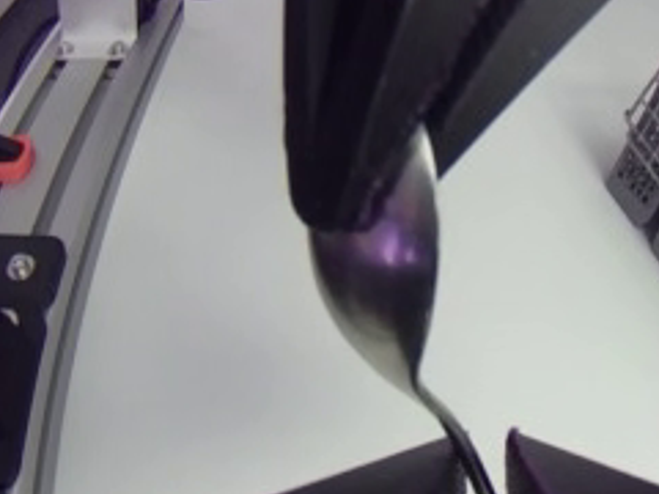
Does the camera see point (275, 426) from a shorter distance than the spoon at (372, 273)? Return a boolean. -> false
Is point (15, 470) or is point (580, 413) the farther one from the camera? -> point (580, 413)
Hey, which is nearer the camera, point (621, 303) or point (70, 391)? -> point (70, 391)
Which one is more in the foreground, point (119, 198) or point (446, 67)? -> point (446, 67)
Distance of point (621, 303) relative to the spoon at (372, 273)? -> about 321 mm
